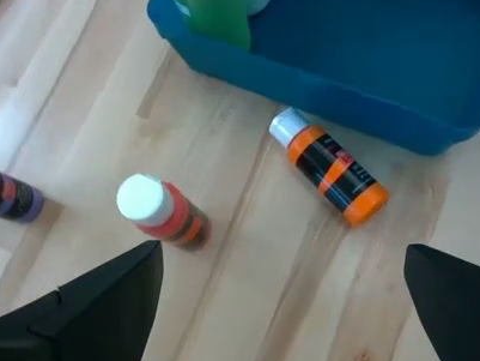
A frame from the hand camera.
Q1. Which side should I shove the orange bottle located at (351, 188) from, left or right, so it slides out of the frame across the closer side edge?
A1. left

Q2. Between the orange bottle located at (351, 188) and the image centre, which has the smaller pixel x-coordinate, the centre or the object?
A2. the centre

